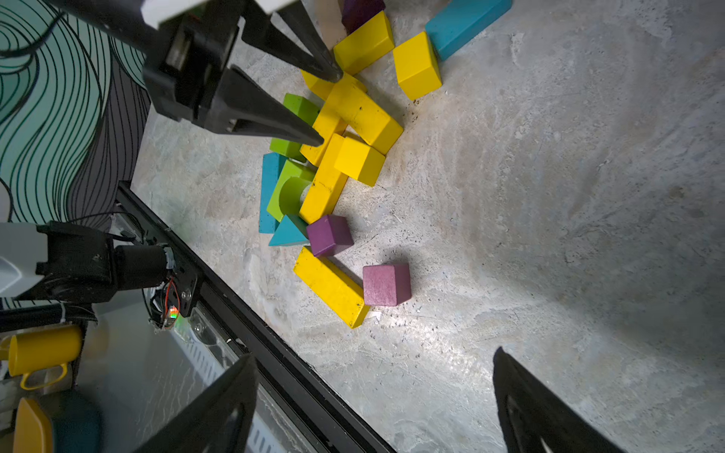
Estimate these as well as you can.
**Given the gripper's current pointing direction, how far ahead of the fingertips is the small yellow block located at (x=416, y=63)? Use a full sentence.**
Along the tool axis, the small yellow block located at (x=416, y=63) sits beyond the tool tip by 17.8cm.

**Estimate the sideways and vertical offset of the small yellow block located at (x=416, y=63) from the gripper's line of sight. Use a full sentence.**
For a straight-on approach to the small yellow block located at (x=416, y=63), shift the end effector 3.7cm to the right and 10.4cm up.

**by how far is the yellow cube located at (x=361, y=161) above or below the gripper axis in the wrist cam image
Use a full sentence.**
On the wrist cam picture, the yellow cube located at (x=361, y=161) is away from where the fingers aim, vertically, by 3.3cm up.

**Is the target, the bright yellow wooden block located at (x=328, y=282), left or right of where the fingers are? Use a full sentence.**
Measured against the claw, the bright yellow wooden block located at (x=328, y=282) lies left.

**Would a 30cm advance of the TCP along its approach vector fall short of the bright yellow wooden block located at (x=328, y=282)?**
no

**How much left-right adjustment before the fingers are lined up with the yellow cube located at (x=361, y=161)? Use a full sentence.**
The side offset from the fingertips to the yellow cube located at (x=361, y=161) works out to 0.8cm to the left.

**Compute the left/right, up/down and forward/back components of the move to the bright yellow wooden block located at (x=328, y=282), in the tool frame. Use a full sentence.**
The fingertips will meet the bright yellow wooden block located at (x=328, y=282) after a gripper-frame move of 4.0cm to the left, 7.0cm down and 13.6cm forward.

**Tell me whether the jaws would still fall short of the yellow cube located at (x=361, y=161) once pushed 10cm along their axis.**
yes

